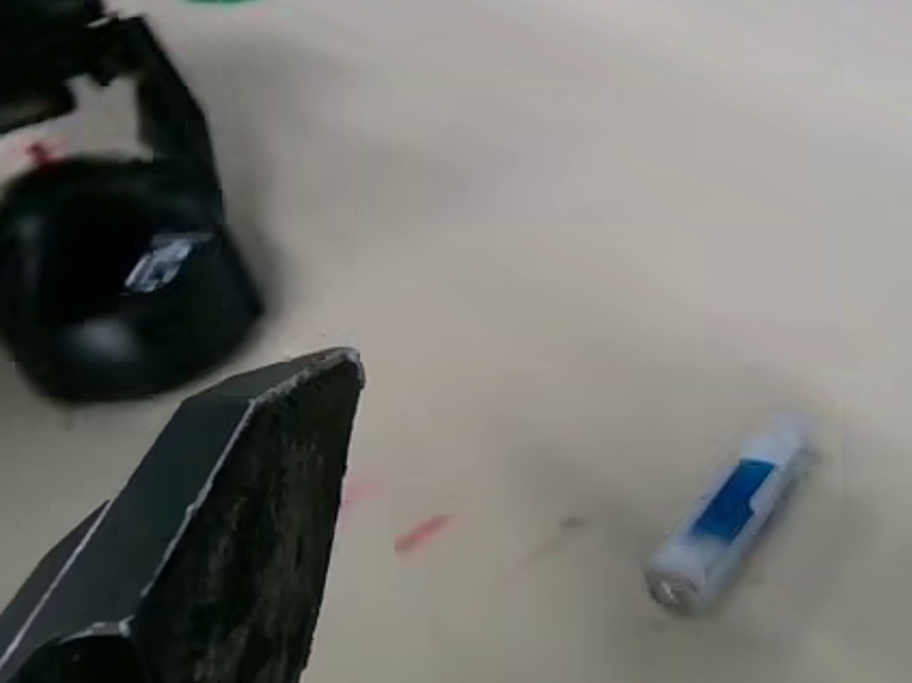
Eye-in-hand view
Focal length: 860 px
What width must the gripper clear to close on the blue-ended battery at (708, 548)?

The estimated width of the blue-ended battery at (708, 548) is 1.4 centimetres.

